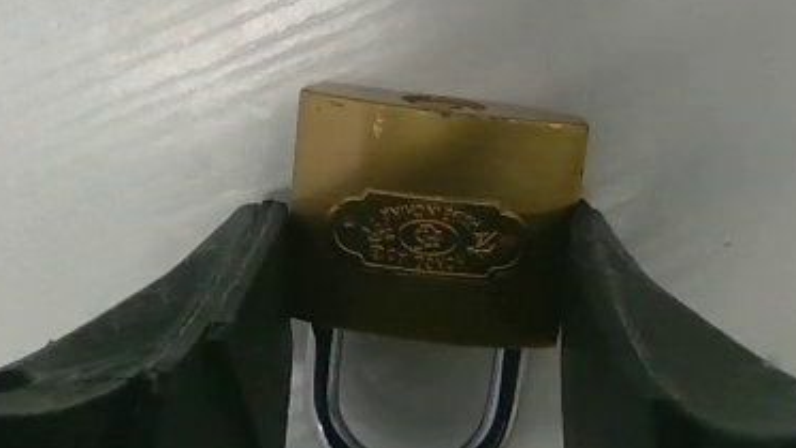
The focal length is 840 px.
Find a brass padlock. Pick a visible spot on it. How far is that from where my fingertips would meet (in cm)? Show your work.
Where the fingertips would meet: at (433, 220), depth ≈ 15.0 cm
Brass padlock: at (434, 201), depth ≈ 13.5 cm
Forward = object depth - fingertip depth = 13.5 - 15.0 = -1.5 cm
Right of the fingertips ≈ 0.1 cm
Down from the fingertips ≈ -0.5 cm
Distance = √(forward² + right² + down²) = √((-1.5)² + 0.1² + (-0.5)²) = 1.6 cm
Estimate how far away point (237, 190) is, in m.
0.15
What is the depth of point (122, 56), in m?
0.15
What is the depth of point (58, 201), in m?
0.15
